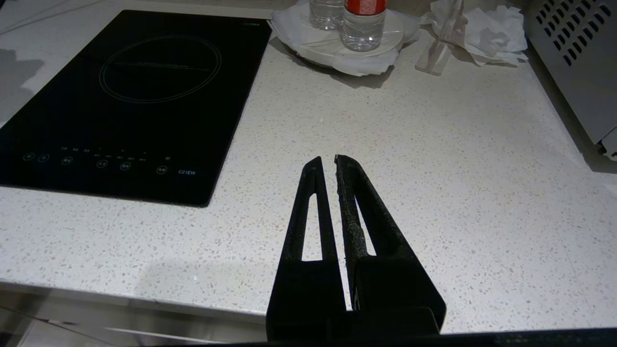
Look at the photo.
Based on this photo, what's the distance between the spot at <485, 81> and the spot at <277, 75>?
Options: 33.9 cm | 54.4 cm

33.9 cm

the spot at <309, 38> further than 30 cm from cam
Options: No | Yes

Yes

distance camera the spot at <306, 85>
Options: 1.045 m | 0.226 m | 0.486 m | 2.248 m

0.486 m

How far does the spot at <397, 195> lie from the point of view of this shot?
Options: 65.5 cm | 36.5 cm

36.5 cm

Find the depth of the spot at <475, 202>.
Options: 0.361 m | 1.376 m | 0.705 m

0.361 m

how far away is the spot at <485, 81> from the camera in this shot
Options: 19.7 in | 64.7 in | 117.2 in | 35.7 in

19.7 in

